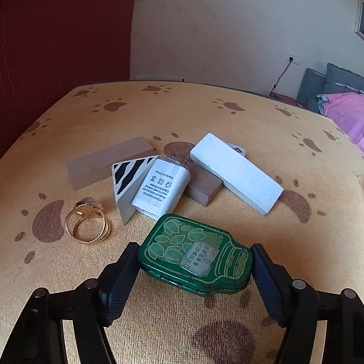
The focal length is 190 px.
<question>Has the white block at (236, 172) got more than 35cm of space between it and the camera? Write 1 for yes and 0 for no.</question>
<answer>0</answer>
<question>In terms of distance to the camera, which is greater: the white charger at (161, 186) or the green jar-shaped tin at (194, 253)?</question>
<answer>white charger</answer>
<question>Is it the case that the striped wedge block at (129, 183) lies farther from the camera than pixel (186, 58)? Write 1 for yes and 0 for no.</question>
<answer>0</answer>
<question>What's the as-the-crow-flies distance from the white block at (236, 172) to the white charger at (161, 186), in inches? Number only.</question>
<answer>3</answer>
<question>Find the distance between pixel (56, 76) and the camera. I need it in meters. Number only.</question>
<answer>0.33</answer>
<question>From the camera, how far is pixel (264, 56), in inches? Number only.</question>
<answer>49</answer>
